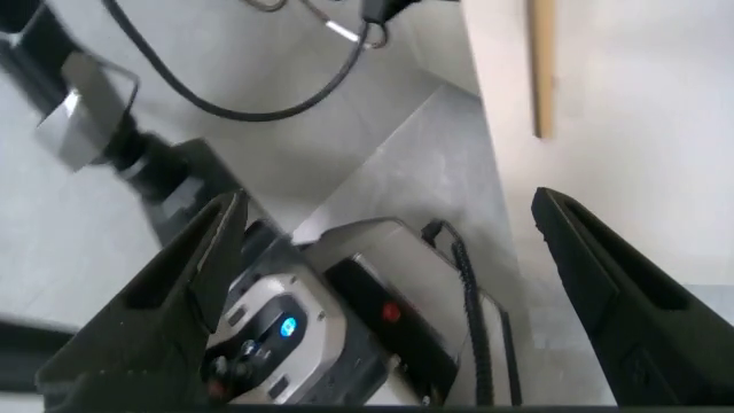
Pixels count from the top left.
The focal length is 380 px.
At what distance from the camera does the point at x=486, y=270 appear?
Approximately 79.5 cm

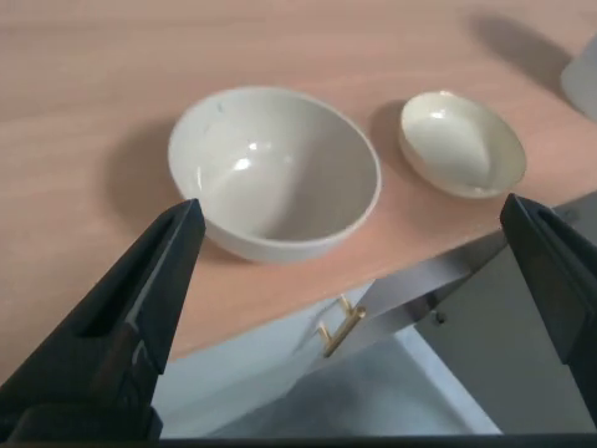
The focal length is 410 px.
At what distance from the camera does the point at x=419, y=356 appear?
Approximately 109.4 cm

